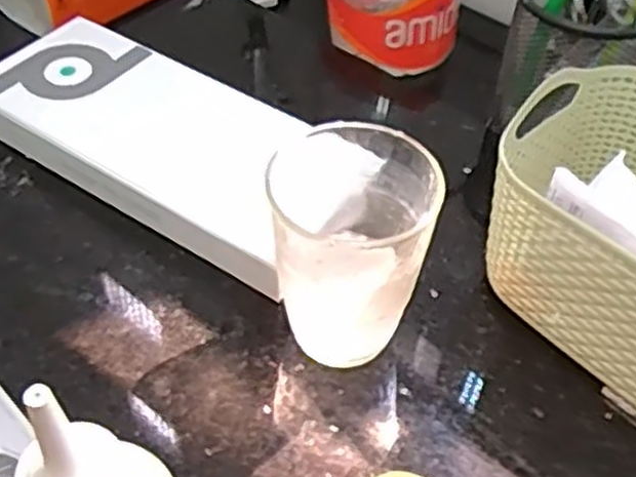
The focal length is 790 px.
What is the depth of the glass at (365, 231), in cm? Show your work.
Edge pixels: (354, 122), (354, 368)
Actual size ~ 10.3 cm
Size in the image = 368 - 122 = 246 px
Distance = focal length * actual size / size in the image = 790 * 10.3 / 246 = 33.1 cm
